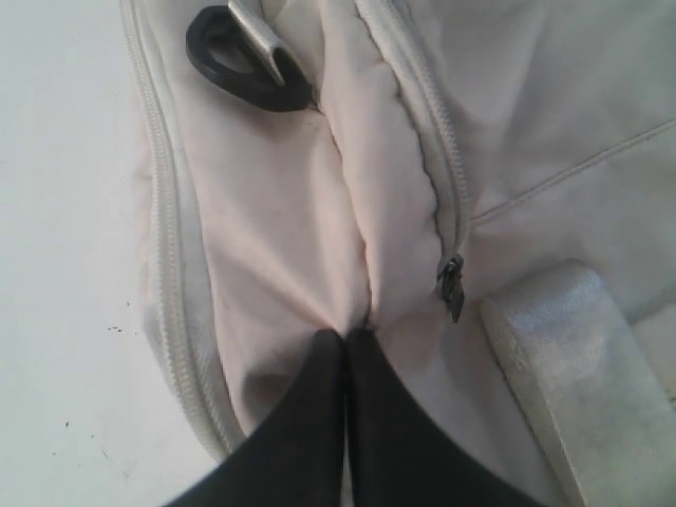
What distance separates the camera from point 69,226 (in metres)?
0.35

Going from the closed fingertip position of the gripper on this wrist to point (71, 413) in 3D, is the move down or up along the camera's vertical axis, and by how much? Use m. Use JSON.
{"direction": "down", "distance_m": 0.073}

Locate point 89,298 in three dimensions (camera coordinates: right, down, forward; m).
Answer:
(-0.154, 0.043, 0.327)

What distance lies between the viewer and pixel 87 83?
1.289 ft

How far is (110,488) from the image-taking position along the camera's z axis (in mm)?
283

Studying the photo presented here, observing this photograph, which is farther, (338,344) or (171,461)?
(171,461)

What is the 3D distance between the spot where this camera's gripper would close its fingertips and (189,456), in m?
0.20

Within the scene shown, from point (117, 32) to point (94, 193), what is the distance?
14.0 centimetres

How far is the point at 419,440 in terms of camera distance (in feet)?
0.24

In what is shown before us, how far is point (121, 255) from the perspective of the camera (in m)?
0.34

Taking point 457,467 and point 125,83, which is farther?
point 125,83

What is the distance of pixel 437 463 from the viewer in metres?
0.07

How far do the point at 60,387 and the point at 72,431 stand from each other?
0.089 feet

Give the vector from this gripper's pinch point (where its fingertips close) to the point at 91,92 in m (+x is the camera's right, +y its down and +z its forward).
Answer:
(-0.183, -0.134, 0.270)

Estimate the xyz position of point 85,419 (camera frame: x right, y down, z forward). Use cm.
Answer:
(-14.3, 10.8, 29.9)

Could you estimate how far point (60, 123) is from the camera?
15.05 inches

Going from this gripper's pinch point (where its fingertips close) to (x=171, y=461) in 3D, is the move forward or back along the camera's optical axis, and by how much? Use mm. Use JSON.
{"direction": "forward", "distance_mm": 165}

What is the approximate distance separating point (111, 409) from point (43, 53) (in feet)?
0.93

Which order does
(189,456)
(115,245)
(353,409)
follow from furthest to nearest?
(115,245) → (189,456) → (353,409)

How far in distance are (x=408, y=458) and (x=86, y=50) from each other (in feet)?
1.40

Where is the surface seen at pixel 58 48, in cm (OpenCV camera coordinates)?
(-21.7, -14.2, 41.0)

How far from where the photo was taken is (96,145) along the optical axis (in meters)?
0.37

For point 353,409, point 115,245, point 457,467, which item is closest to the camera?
point 457,467

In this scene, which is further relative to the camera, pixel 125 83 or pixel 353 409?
pixel 125 83

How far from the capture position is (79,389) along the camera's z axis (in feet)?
1.00

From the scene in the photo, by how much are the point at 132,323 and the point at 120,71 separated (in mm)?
196

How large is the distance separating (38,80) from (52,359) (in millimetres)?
217
